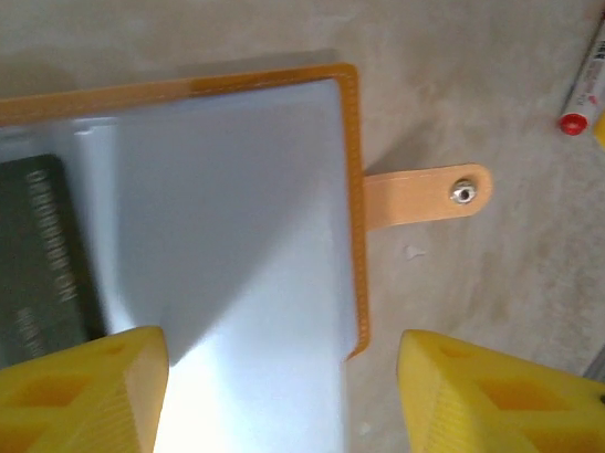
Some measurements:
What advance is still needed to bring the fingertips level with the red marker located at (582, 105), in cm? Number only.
21

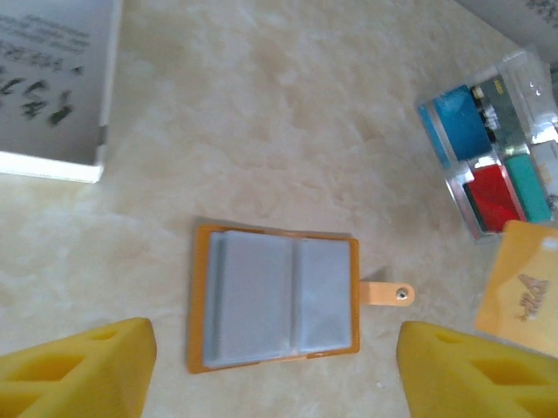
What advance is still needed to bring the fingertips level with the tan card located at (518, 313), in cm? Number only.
11

